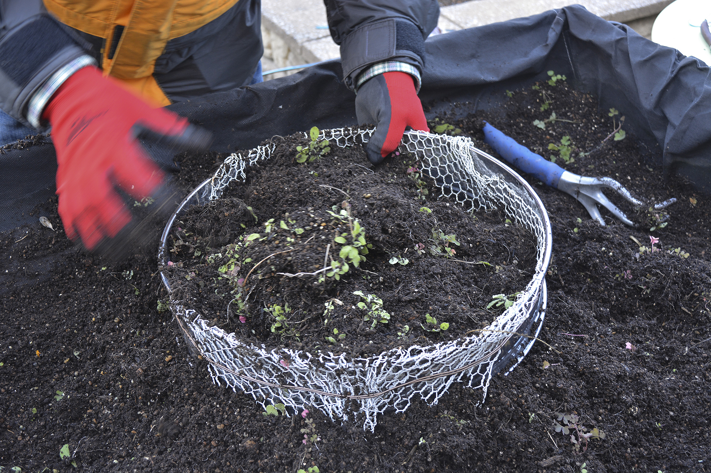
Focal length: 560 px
**Question:** What's the depth to the surface at (x=635, y=398)? [centimeters] Just the number.
**Answer:** 62.1

**Question:** camera to the plaid shirt cuff located at (x=53, y=86) distance pls
[centimeters] Just the number.
**Answer:** 63.4

**Question:** please estimate depth for the surface at (x=175, y=362)
[centimeters] Just the number.
**Answer:** 66.4

